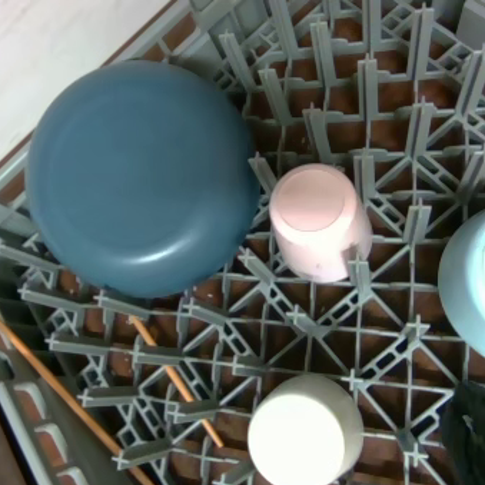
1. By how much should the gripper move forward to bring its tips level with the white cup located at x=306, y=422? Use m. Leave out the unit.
0.136
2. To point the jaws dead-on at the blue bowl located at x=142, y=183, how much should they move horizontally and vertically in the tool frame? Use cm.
5.2 to the left and 2.5 down
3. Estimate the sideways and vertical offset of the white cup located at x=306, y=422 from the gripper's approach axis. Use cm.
5.7 to the right and 13.2 down
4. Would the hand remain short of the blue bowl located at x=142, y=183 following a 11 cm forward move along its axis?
yes
